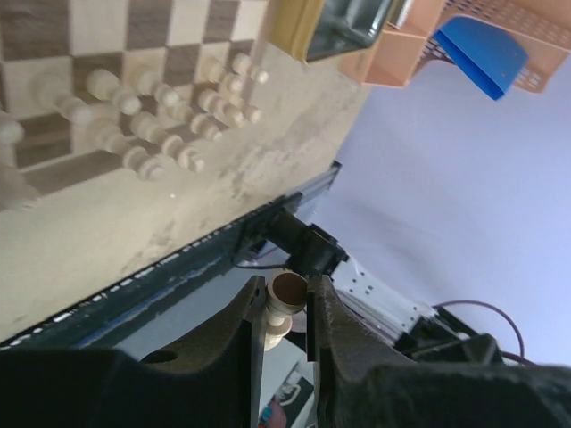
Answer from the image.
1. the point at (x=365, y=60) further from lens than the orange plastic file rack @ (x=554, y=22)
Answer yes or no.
No.
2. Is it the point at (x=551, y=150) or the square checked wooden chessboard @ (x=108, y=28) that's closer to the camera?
The square checked wooden chessboard @ (x=108, y=28).
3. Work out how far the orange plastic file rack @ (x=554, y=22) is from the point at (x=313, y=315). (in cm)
About 76.2 cm.
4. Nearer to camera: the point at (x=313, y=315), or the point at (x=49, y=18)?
The point at (x=313, y=315).
